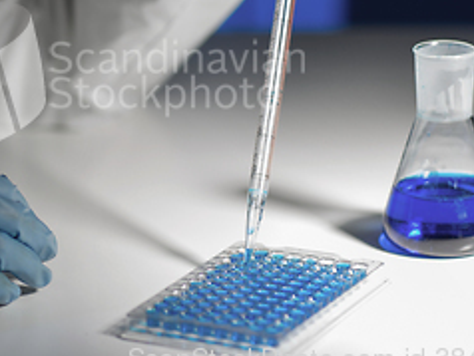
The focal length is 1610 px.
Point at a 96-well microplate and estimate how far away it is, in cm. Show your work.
Position in the image: (253, 301)
Endpoints: (112, 329), (381, 283)
Size in the image = √((381 − 112)² + (329 − 283)²) = 273 px
Physical size ≈ 14.1 cm
Distance from the camera = focal length × physical size ÷ size in the image = 1610 × 14.1 ÷ 273 = 83.2 cm
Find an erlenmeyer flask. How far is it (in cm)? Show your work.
Position in the image: (445, 162)
Endpoints: (443, 255), (445, 40)
Size in the image = √((445 − 443)² + (255 − 40)²) = 215 px
Physical size ≈ 12.0 cm
Distance from the camera = focal length × physical size ÷ size in the image = 1610 × 12.0 ÷ 215 = 89.9 cm
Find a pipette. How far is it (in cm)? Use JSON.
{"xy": [279, 26], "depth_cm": 91.9}
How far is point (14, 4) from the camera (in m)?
1.22
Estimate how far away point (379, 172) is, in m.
1.02
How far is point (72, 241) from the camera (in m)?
0.93
